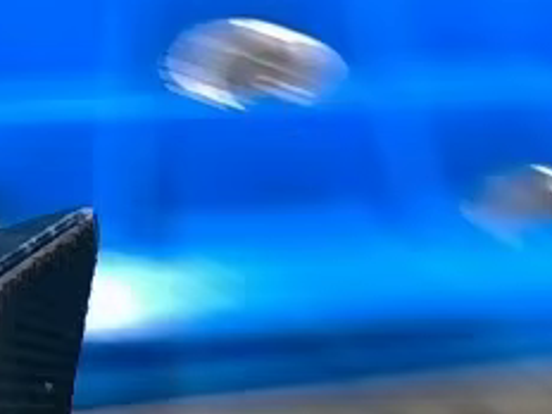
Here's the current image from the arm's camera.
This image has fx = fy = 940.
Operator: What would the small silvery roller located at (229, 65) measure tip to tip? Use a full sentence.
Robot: At its longest, the small silvery roller located at (229, 65) measures roughly 4.1 centimetres.
